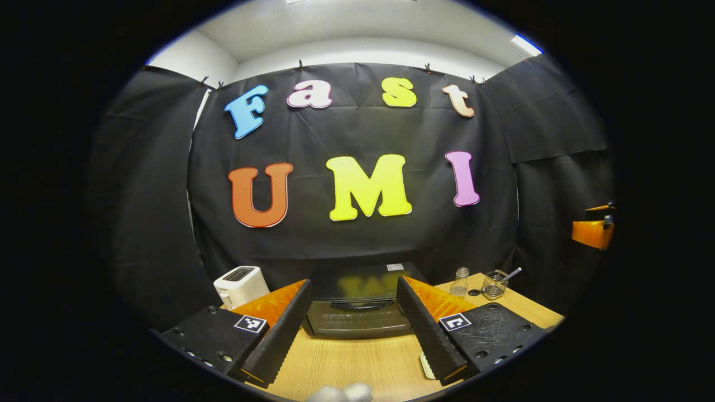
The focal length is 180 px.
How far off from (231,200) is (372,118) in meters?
0.734

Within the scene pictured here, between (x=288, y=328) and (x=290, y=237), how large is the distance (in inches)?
23.89

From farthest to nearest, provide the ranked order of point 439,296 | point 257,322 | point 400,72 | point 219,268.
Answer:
point 400,72 → point 219,268 → point 439,296 → point 257,322

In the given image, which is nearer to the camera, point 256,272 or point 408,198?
point 256,272

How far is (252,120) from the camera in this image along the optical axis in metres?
0.650

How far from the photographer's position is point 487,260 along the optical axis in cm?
66.5

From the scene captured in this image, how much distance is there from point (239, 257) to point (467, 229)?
1.005 meters

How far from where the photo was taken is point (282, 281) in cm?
62.5

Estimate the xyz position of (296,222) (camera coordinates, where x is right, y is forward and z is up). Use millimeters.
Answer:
(-226, 653, -79)

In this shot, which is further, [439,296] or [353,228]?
[353,228]

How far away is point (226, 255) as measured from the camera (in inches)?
24.32

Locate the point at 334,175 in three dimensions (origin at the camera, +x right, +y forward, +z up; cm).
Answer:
(-8.0, 68.2, 12.7)

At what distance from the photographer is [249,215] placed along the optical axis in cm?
63.6

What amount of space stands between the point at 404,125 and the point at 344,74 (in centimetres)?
45.9

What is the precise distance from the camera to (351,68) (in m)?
0.695

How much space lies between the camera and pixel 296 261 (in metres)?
0.635

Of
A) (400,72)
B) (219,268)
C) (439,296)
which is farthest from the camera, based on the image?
(400,72)

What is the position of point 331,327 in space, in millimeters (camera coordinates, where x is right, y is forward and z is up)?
(-62, 355, -361)

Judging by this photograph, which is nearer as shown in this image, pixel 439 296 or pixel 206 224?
pixel 439 296

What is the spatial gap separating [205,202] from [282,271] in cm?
50.8

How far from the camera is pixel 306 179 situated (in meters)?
0.670

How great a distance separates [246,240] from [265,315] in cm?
68.6

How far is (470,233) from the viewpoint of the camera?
0.674m
